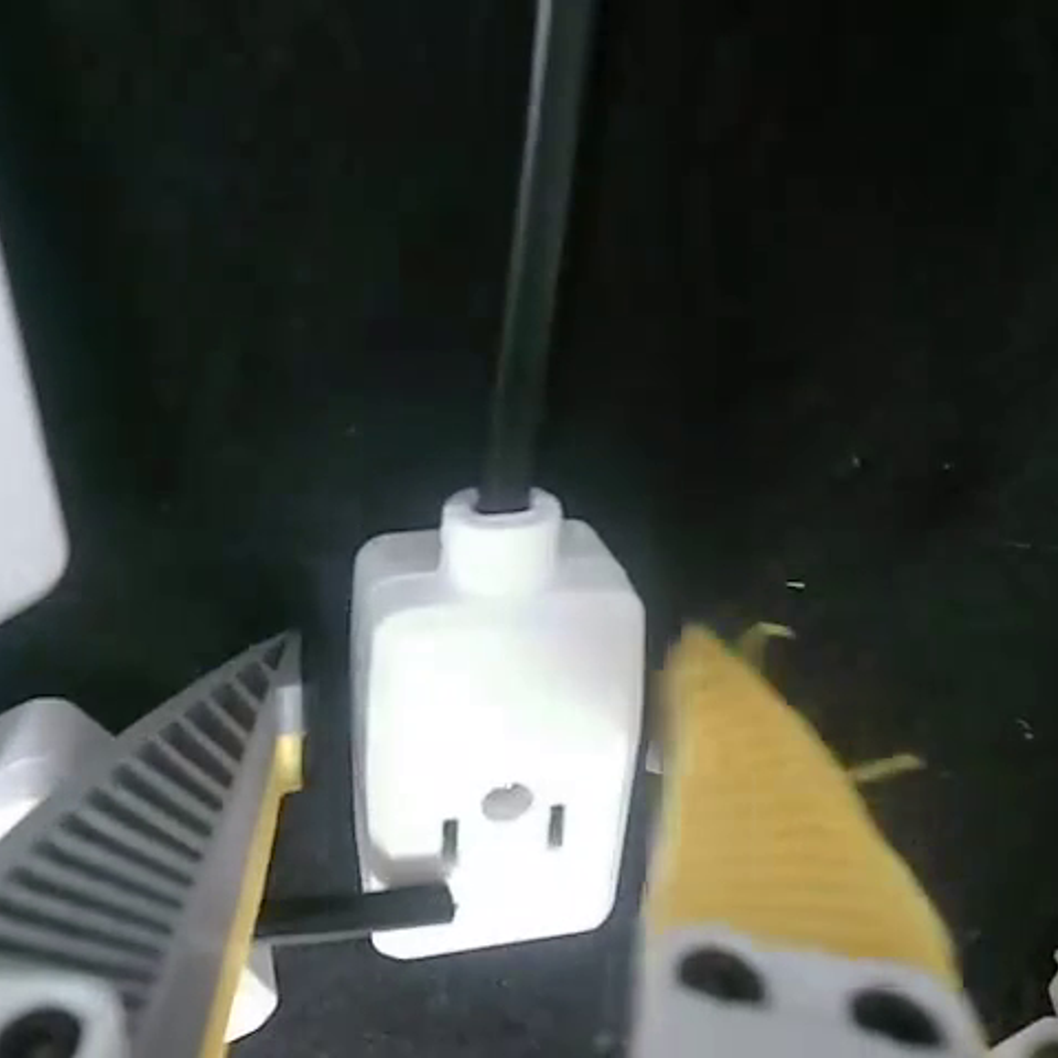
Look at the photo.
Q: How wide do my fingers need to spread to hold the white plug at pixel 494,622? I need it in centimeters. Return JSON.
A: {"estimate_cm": 3.1}
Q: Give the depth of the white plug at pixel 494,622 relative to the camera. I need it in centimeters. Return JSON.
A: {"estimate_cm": 10.3}
